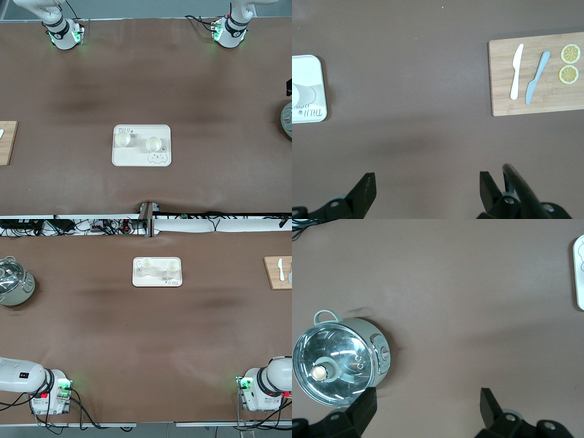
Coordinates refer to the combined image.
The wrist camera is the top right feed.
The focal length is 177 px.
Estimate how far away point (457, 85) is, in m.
0.577
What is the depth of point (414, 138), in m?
0.599
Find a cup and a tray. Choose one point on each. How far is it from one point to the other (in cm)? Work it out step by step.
Cup: pixel (299, 96), depth ≈ 52.5 cm
Tray: pixel (312, 78), depth ≈ 58.1 cm
Gap in the image plane ≈ 6.5 cm
Depth gap = 58.1 - 52.5 = 5.6 cm
Total distance = sqrt(gap in the image plane^2 + depth gap^2) = sqrt(6.5^2 + 5.6^2) = 8.6 cm
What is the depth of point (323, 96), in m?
0.587
